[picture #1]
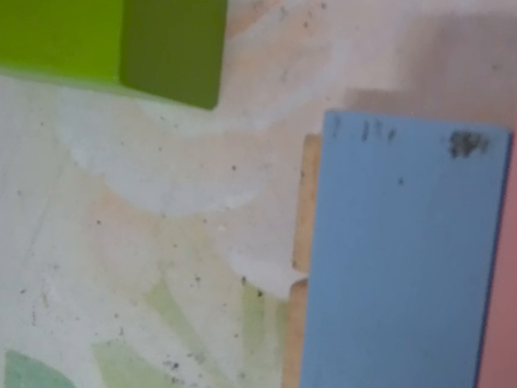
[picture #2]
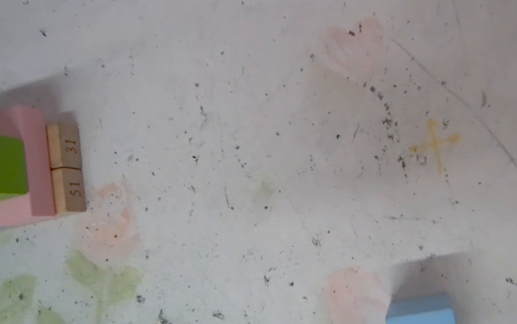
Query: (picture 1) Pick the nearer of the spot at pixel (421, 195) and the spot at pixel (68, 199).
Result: The spot at pixel (421, 195).
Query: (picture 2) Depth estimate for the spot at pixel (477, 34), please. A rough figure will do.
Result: Approximately 0.19 metres.
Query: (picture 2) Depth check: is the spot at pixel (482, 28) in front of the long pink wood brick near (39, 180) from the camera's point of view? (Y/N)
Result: Y.
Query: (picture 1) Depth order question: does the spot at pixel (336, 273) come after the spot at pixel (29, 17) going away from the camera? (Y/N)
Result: N.
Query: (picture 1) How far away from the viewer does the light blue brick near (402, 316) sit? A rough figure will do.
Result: Approximately 0.07 metres.
